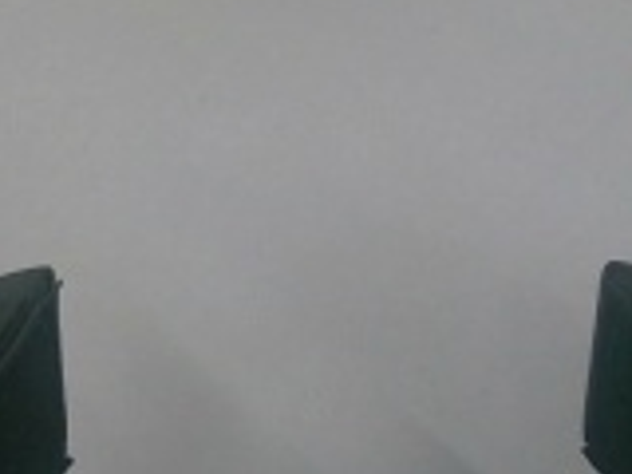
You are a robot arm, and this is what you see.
<question>Ranking pixel (630, 341) and pixel (116, 278) by distance from the camera, which comes out farther?</question>
<answer>pixel (116, 278)</answer>
<question>Ranking pixel (132, 37) and pixel (479, 136) by distance from the camera, which comes out farther?</question>
<answer>pixel (132, 37)</answer>
<question>What depth would a depth sensor at the camera report for pixel (5, 136)? Report lengths in cm. Roughly is fine. Digits only.</question>
<answer>18</answer>
<question>how far away is pixel (416, 112) from the camera in this shot
Report lengths in cm. Roughly is fine. Digits only.</question>
<answer>17</answer>
<question>Let me know the depth of pixel (341, 112). Report lengths in cm. Roughly is fine. Digits only.</question>
<answer>17</answer>
